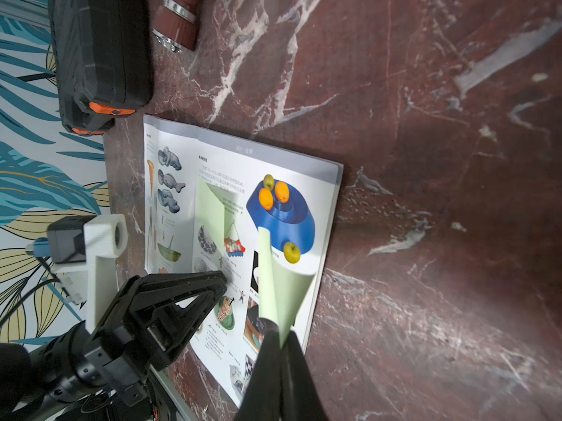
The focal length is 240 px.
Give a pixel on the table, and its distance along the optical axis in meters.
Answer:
(459, 182), 0.110 meters

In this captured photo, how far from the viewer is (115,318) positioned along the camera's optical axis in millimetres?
193

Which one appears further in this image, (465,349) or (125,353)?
(125,353)

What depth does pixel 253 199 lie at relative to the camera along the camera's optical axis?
0.681 ft

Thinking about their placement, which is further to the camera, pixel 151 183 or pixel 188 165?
pixel 151 183

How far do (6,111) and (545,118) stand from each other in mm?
853

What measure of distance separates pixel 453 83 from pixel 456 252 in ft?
0.24

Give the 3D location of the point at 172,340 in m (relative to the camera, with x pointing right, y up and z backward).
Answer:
(-0.101, -0.112, -0.221)

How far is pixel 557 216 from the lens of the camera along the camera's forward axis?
9.0 centimetres

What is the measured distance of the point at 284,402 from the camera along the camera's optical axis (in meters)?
0.07

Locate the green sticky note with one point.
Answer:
(285, 291)

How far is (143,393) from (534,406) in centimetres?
24.9

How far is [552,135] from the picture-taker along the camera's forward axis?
0.291 feet

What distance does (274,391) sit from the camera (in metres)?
0.07

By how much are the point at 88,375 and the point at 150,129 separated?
0.954ft

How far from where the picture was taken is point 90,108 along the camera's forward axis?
1.168ft

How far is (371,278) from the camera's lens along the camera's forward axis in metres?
0.14

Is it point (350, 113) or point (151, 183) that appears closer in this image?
point (350, 113)

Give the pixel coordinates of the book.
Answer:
[324, 189]

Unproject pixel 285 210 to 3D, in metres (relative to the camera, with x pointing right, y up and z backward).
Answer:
(0.003, 0.000, -0.184)
